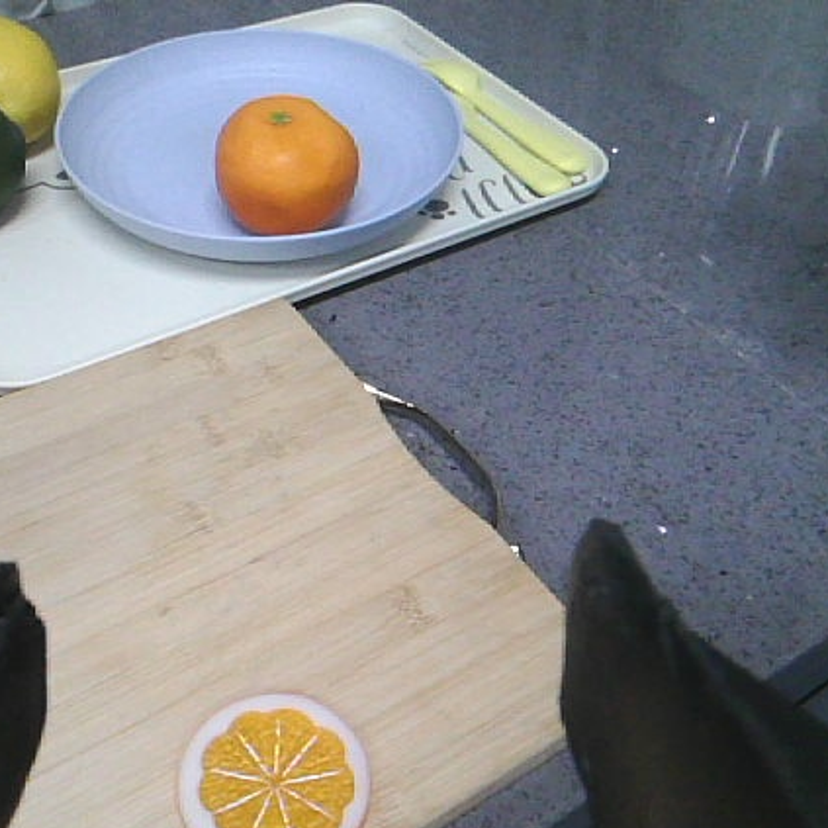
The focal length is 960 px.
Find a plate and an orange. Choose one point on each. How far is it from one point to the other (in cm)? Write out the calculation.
Plate: at (138, 128), depth ≈ 58.5 cm
Orange: at (286, 157), depth ≈ 46.7 cm
Gap across the image ≈ 10.8 cm
Depth gap = 58.5 - 46.7 = 11.8 cm
Total distance = sqrt(gap across the image^2 + depth gap^2) = sqrt(10.8^2 + 11.8^2) = 16.0 cm
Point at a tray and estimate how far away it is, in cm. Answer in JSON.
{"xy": [51, 292], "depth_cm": 48.1}
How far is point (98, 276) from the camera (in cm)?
49.1
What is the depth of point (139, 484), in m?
0.381
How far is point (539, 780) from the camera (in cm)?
31.2
